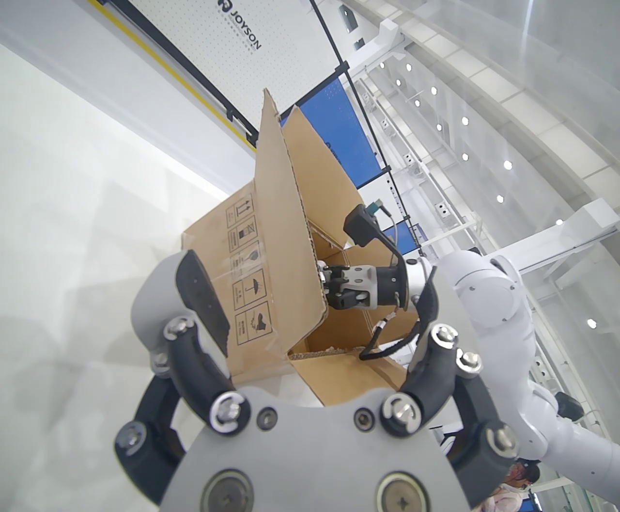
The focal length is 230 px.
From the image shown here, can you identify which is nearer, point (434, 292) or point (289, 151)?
point (434, 292)

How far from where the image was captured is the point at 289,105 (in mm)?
2227

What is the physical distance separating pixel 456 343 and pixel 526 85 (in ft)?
21.46

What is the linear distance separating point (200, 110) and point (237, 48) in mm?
575

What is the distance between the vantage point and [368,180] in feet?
10.80

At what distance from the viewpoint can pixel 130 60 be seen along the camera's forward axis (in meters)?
1.34

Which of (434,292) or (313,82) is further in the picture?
(313,82)

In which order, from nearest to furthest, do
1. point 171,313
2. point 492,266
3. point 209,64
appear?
1. point 171,313
2. point 492,266
3. point 209,64

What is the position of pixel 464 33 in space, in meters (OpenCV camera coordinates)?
(3.215, -4.867, 4.586)

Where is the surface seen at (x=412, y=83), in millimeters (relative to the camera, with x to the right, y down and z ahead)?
(2749, -4951, 6398)

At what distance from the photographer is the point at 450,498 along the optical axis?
4.4 centimetres

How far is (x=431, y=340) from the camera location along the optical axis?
0.261ft

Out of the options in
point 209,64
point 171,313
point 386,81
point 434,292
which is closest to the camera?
point 171,313

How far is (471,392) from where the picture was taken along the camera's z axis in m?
0.07

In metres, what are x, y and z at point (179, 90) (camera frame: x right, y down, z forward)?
(-1.044, -1.258, 1.686)

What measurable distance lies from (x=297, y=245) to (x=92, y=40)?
197.1 centimetres

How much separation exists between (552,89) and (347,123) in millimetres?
4300

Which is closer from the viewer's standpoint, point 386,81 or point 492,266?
point 492,266

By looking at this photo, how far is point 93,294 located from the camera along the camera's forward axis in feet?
0.77

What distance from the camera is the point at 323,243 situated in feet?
1.69

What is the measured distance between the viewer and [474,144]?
5.52 meters

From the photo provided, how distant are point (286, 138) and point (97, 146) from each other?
10.48 inches

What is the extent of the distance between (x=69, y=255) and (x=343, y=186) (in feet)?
1.37
